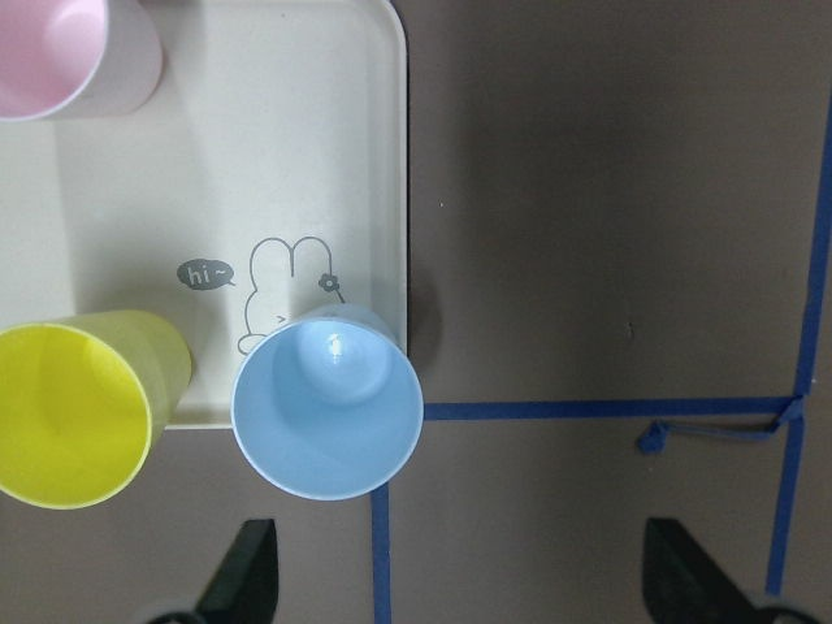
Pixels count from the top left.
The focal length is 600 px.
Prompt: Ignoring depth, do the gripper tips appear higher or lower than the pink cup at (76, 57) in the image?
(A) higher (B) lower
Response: (B)

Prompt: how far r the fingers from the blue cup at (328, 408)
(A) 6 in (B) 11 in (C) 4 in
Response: (A)

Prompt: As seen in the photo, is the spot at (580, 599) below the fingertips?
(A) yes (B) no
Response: (A)

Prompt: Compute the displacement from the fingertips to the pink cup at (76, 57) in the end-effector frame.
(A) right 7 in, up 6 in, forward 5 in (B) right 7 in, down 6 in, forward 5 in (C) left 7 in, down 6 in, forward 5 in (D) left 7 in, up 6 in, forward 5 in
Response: (D)

